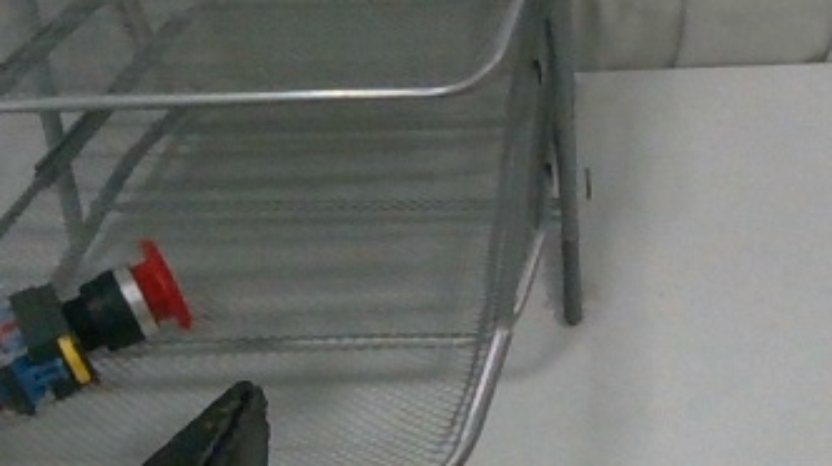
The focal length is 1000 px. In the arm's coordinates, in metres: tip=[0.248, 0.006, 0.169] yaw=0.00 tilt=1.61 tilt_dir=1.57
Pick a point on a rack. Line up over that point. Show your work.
Rack: pixel (507, 63)
Spot straight below the gripper: below the image
Error right in the image ~ -0.030 m
Error up in the image ~ 0.284 m
Image right, in the arm's axes = (cos(yaw), sin(yaw)) = (cos(0.00), sin(0.00)) = (1.000, 0.000)
Image up, in the arm's axes = (-sin(yaw), cos(yaw)) = (0.000, 1.000)
Move = error right * image right + error up * image up = -0.030 * (1.000, 0.000) + 0.284 * (0.000, 1.000) = (-0.030, 0.284) m
Target = tip + move = (0.248, 0.006) + (-0.030, 0.284) = (0.218, 0.290) m
Distance to move = sqrt((-0.030)**2 + 0.284**2) = 0.286 m
Lined up already (within 0.02 m)? 0.286 >= 0.02, so no
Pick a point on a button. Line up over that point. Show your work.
Button: pixel (56, 334)
Spot straight below the gripper: below the image
Error right in the image ~ -0.185 m
Error up in the image ~ 0.198 m
Image right, in the arm's axes = (cos(yaw), sin(yaw)) = (cos(0.00), sin(0.00)) = (1.000, 0.000)
Image up, in the arm's axes = (-sin(yaw), cos(yaw)) = (0.000, 1.000)
Move = error right * image right + error up * image up = -0.185 * (1.000, 0.000) + 0.198 * (0.000, 1.000) = (-0.185, 0.198) m
Target = tip + move = (0.248, 0.006) + (-0.185, 0.198) = (0.063, 0.204) m
Distance to move = sqrt((-0.185)**2 + 0.198**2) = 0.271 m
Lined up already (within 0.02 m)? 0.271 >= 0.02, so no
